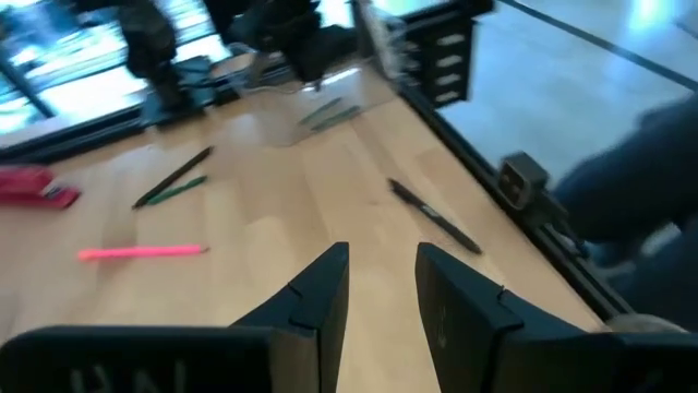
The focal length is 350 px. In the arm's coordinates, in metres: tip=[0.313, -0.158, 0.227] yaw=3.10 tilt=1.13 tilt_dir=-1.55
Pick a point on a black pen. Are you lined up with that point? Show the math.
Black pen: pixel (400, 191)
Spot straight below the gripper: below the image
Error right in the image ≈ 0.019 m
Error up in the image ≈ 0.250 m
Image right, in the arm's axes = (cos(yaw), sin(yaw)) = (cos(3.10), sin(3.10)) = (-0.999, 0.042)
Image up, in the arm's axes = (-sin(yaw), cos(yaw)) = (-0.042, -0.999)
Move = error right × image right + error up × image up = 0.019 × (-0.999, 0.042) + 0.250 × (-0.042, -0.999) = (-0.029, -0.249) m
New position = tip + move = (0.313, -0.158) + (-0.029, -0.249) = (0.284, -0.407) m
Distance to move = √((-0.029)² + (-0.249)²) = 0.251 m
Lined up (within 0.02 m)? 0.251 ≥ 0.02, so no
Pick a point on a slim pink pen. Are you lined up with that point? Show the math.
Slim pink pen: pixel (192, 249)
Spot straight below the gripper: below the image
Error right in the image ≈ -0.242 m
Error up in the image ≈ 0.198 m
Image right, in the arm's axes = (cos(yaw), sin(yaw)) = (cos(3.10), sin(3.10)) = (-0.999, 0.042)
Image up, in the arm's axes = (-sin(yaw), cos(yaw)) = (-0.042, -0.999)
Move = error right × image right + error up × image up = -0.242 × (-0.999, 0.042) + 0.198 × (-0.042, -0.999) = (0.233, -0.208) m
New position = tip + move = (0.313, -0.158) + (0.233, -0.208) = (0.546, -0.366) m
Distance to move = √(0.233² + (-0.208)²) = 0.312 m
Lined up (within 0.02 m)? 0.312 ≥ 0.02, so no
